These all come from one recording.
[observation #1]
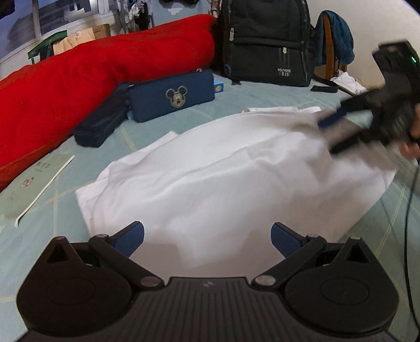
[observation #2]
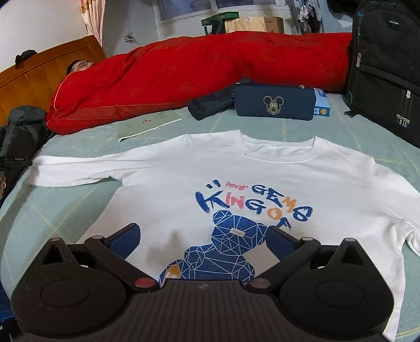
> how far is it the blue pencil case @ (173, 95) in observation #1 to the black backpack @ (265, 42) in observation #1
They're about 13.8in apart.
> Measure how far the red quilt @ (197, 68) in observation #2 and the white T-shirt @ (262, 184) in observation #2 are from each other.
Straight line: 19.5in.
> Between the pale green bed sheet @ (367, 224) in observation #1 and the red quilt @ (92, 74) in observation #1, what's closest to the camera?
The pale green bed sheet is nearer.
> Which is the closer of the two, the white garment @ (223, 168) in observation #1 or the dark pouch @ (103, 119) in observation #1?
It's the white garment.
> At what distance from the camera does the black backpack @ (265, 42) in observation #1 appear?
Roughly 18.6in.
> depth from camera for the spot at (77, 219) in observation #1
The depth is 8.2in.
